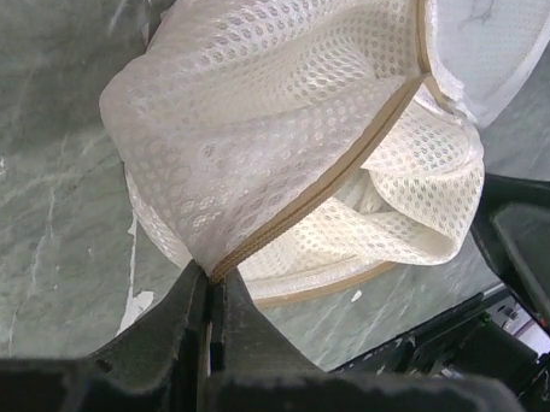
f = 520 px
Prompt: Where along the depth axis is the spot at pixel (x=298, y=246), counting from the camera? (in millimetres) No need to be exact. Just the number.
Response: 205

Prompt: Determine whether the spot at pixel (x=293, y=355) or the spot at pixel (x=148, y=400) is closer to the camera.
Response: spot at pixel (x=148, y=400)

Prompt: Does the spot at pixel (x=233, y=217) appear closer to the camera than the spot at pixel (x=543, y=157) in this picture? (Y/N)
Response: Y

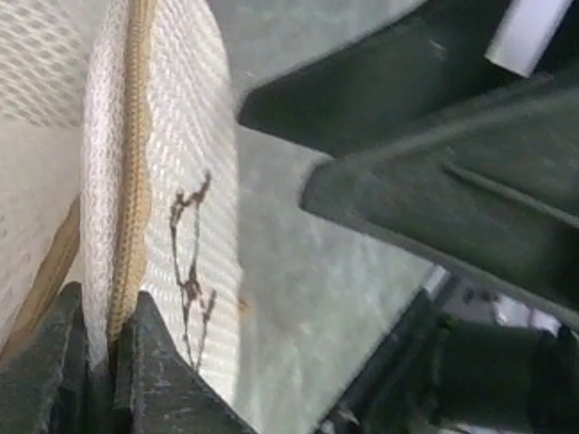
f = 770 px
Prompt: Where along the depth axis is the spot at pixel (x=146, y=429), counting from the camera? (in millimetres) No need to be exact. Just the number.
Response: 79

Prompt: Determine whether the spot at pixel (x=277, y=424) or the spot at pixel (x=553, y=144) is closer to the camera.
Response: spot at pixel (x=553, y=144)

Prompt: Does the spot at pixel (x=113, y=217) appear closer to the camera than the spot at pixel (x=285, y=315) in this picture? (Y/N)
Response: Y

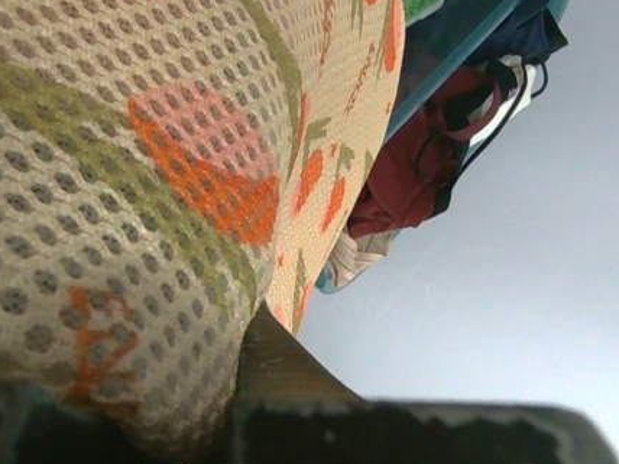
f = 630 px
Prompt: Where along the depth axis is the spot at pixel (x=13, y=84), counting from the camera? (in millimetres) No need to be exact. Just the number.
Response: 64

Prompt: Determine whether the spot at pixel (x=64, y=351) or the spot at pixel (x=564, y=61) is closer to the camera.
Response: spot at pixel (x=64, y=351)

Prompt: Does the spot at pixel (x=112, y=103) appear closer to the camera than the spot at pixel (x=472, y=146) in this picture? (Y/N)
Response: Y

